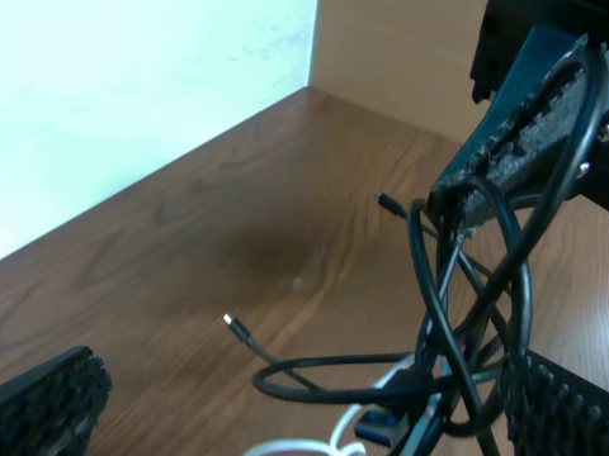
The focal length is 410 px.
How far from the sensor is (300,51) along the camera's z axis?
890 millimetres

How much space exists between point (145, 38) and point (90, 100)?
111 mm

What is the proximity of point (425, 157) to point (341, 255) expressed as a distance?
34.3cm

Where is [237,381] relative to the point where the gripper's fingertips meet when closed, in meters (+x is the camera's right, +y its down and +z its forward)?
(-0.067, 0.123, 0.323)

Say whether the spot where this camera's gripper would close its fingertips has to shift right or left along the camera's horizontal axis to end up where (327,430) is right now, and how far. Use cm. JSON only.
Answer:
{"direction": "right", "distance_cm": 2.3}

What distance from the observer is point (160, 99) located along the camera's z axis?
0.61m

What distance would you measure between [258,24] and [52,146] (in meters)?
0.42

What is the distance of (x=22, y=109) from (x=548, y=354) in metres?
0.67

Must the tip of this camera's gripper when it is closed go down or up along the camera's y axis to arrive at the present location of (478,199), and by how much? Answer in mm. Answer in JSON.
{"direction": "up", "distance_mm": 43}

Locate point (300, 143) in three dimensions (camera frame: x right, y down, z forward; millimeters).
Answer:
(-8, -160, 784)

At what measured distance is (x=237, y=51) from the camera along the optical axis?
71.3cm

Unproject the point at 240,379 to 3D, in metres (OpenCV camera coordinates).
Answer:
(-0.065, 0.155, 0.420)

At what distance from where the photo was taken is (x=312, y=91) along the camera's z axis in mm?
964

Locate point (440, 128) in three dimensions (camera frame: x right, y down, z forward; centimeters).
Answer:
(29.1, -21.2, 87.4)

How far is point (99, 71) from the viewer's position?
1.650 feet

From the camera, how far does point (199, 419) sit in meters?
0.39

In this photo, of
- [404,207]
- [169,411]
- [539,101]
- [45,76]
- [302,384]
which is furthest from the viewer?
[404,207]

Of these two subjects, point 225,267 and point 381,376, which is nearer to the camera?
point 381,376

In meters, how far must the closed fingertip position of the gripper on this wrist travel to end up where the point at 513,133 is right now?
0.11

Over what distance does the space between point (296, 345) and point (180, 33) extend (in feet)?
1.51

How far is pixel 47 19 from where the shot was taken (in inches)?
16.81

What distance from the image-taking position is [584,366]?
1.588 ft

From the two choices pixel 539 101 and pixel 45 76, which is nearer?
pixel 539 101

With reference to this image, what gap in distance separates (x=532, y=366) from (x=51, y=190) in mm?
569

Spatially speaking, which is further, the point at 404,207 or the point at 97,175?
the point at 404,207

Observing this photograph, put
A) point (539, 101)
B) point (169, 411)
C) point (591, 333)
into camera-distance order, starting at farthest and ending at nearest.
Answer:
point (591, 333), point (169, 411), point (539, 101)

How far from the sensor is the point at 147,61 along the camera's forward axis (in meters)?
0.56
